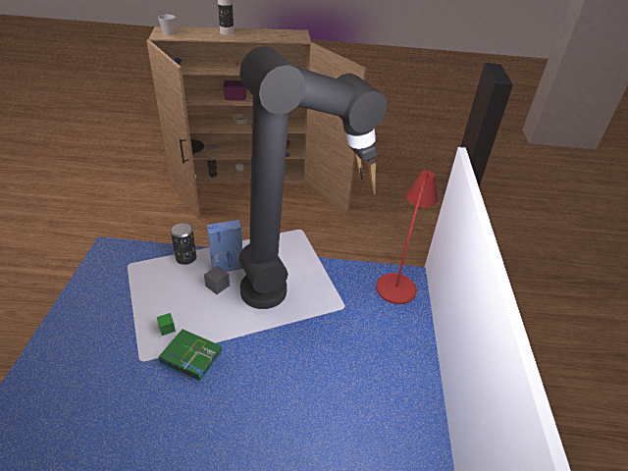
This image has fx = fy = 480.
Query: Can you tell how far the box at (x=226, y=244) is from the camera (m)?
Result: Roughly 1.42m.
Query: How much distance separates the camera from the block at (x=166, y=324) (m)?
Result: Roughly 1.28m.
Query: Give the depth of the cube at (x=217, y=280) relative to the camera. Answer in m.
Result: Roughly 1.39m.
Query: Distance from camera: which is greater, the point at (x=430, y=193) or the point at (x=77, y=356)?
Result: The point at (x=430, y=193).
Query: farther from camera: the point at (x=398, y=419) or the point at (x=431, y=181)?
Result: The point at (x=431, y=181).
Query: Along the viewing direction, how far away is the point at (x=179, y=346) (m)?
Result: Roughly 1.24m.
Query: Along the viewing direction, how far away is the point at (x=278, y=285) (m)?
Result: Roughly 1.35m.
